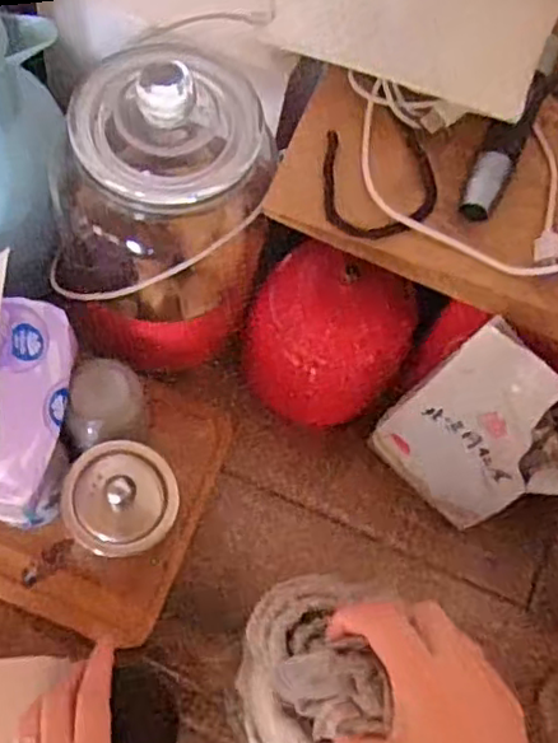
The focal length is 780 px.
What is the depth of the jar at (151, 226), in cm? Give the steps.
Endpoints: (194, 46), (136, 369)
True size: about 22.3 cm
Size in the image = sqrt((194 - 136)^2 + (369 - 46)^2) = 328 px
Depth = focal length * true size / size in the image = 780 * 22.3 / 328 = 53.0 cm
